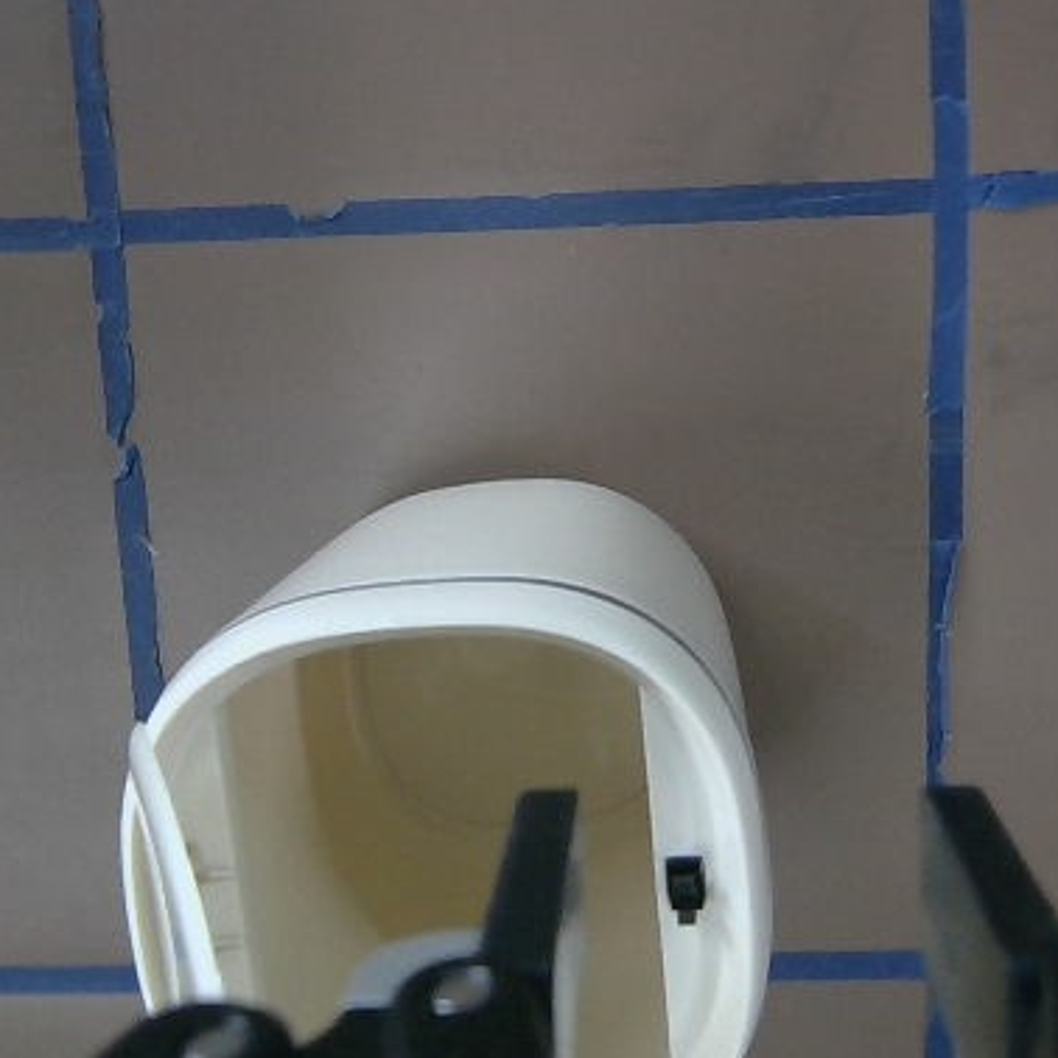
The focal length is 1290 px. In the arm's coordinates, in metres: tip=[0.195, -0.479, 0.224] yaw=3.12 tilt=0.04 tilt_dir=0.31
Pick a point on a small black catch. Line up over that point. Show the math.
Small black catch: at (681, 883)
Going straight down, the gripper lands at: (723, 510)
Offset right in the image: about -0.011 m
Offset up in the image: about -0.050 m
Image right, in the arm's axes = (cos(yaw), sin(yaw)) = (cos(3.12), sin(3.12)) = (-1.000, 0.022)
Image up, in the arm's axes = (-sin(yaw), cos(yaw)) = (-0.022, -1.000)
Move = offset right * image right + offset up * image up = -0.011 * (-1.000, 0.022) + (-0.050) * (-0.022, -1.000) = (0.012, 0.050) m
Target = tip + move = (0.195, -0.479) + (0.012, 0.050) = (0.207, -0.429) m
Length of the move = sqrt(0.012^2 + 0.050^2) = 0.051 m
Lined up before moving (within 0.02 m)? 0.051 >= 0.02, so no
